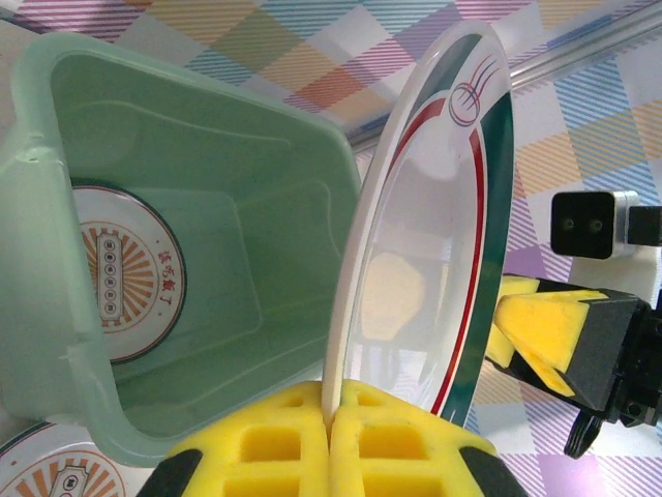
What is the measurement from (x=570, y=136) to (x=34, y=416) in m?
0.803

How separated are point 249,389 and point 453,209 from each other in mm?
203

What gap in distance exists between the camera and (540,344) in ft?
0.634

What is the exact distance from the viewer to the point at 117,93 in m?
0.274

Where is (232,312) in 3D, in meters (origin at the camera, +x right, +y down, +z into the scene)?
(-0.122, 0.082, 0.536)

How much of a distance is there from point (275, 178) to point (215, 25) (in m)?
0.189

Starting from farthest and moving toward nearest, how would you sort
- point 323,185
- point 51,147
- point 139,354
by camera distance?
point 323,185
point 139,354
point 51,147

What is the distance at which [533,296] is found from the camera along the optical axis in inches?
7.93

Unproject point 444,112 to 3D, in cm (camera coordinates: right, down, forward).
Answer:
(4.0, -4.6, 13.7)

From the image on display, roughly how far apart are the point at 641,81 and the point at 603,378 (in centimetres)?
64.3

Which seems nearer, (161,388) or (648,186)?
(161,388)

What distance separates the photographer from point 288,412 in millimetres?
74

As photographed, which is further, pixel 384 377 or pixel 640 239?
pixel 640 239

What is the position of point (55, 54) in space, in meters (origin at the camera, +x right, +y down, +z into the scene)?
(-0.149, -0.108, 0.221)

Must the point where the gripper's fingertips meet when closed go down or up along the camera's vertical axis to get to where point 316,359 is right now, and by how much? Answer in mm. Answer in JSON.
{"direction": "down", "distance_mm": 61}

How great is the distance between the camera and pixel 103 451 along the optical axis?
20.1 cm

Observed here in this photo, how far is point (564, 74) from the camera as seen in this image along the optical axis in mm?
681

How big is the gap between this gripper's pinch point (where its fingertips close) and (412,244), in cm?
8.5

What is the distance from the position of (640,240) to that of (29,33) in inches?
21.51

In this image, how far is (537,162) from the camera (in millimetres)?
706

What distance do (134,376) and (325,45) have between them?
1.539 ft

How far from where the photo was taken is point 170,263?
0.451 metres

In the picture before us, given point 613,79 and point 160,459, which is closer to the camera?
point 160,459

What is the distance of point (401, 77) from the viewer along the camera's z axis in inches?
26.38

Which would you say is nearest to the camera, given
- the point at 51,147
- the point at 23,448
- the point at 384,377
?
the point at 384,377

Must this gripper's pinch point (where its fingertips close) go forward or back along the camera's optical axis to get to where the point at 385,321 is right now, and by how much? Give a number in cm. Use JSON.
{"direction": "forward", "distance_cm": 6.1}

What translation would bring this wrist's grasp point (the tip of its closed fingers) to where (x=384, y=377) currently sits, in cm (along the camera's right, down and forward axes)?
(2.2, 1.4, 6.3)
